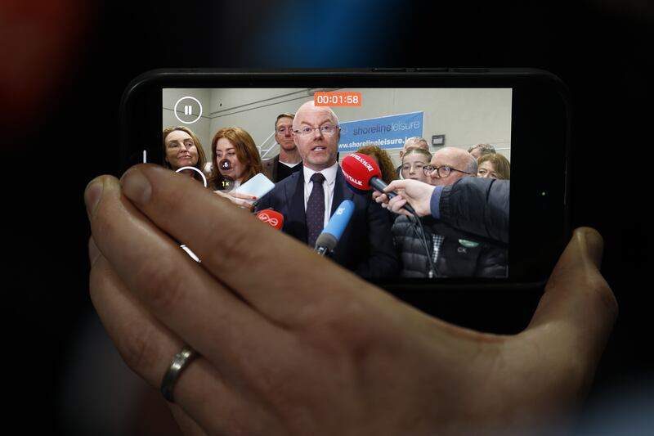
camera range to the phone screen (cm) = 15.2
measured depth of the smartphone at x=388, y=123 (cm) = 15.2
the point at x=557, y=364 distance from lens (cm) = 9.3
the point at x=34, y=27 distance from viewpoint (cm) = 16.2
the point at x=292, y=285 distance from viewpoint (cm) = 7.8
